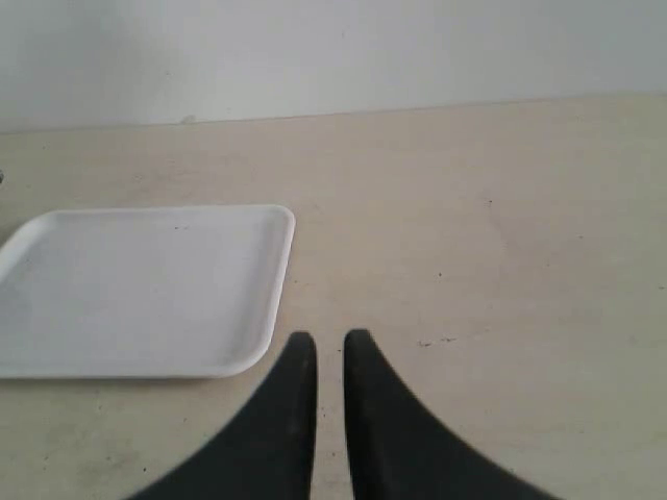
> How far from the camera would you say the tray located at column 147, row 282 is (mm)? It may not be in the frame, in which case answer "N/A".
412 mm
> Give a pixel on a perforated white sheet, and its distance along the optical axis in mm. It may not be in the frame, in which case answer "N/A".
N/A
